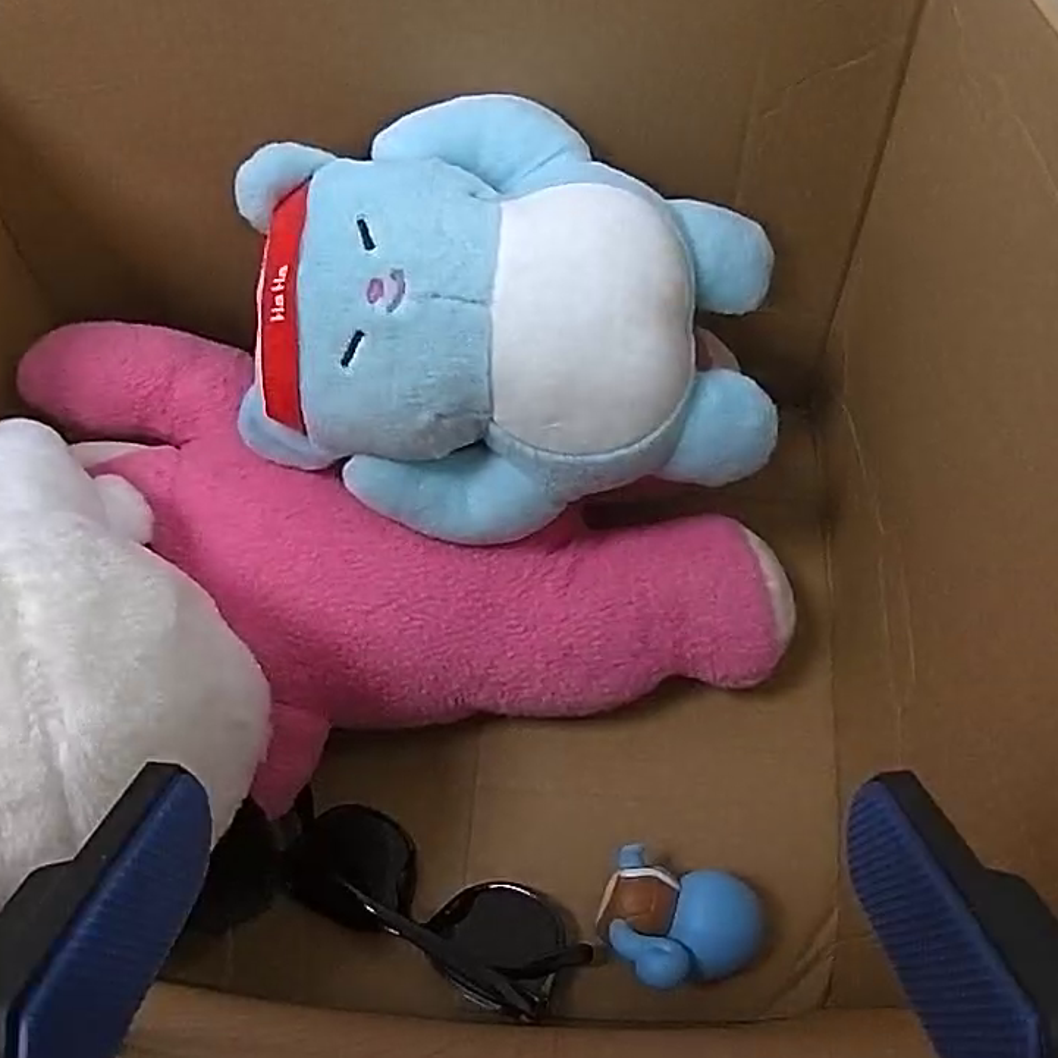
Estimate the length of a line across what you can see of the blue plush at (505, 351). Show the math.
Physical size ~ 17.8 cm
Opposite edges: (501, 95), (509, 538)
Size in the image = sqrt((509 - 501)**2 + (538 - 95)**2) = 443 px
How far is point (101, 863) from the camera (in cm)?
9.0
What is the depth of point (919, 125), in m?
0.299
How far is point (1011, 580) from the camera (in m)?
0.237
